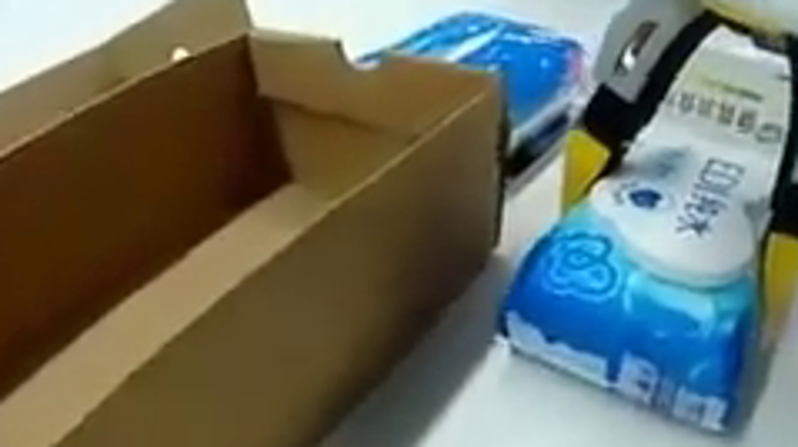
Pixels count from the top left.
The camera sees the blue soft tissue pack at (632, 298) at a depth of 25.1 centimeters.
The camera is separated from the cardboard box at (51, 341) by 28.1 centimeters.
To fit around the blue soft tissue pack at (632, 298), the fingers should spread 8.4 centimeters.
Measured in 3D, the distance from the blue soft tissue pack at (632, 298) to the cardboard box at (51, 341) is 25.2 centimeters.
